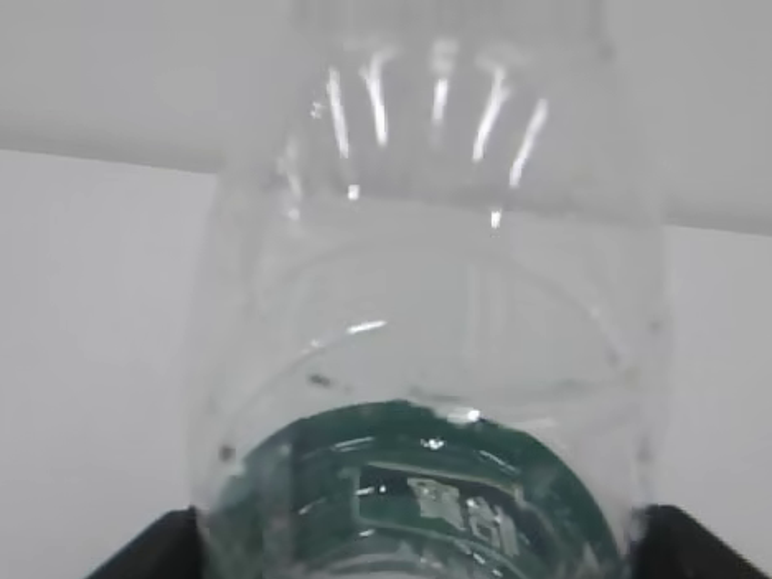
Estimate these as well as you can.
the bottle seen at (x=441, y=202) sideways correction: right: 2cm
the bottle depth (from camera): 40cm
